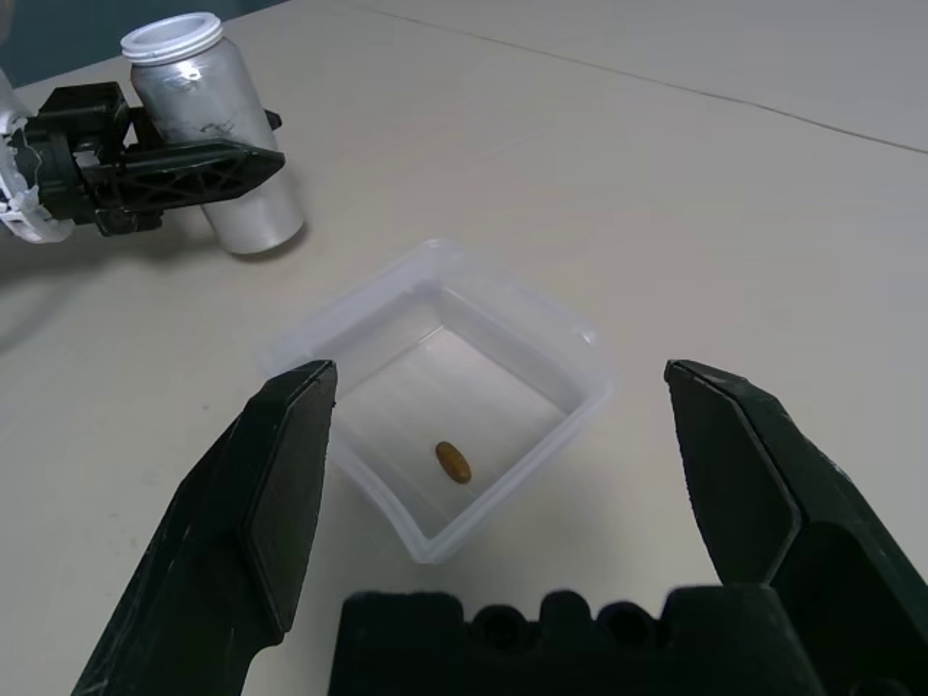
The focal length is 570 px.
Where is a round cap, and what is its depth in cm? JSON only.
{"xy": [179, 36], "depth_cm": 26.4}
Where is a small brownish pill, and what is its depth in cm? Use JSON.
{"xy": [453, 460], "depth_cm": 22.3}
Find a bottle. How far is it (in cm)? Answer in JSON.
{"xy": [192, 80], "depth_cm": 26.9}
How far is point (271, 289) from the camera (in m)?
0.33
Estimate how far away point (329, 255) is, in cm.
34.3
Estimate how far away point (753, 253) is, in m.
0.31
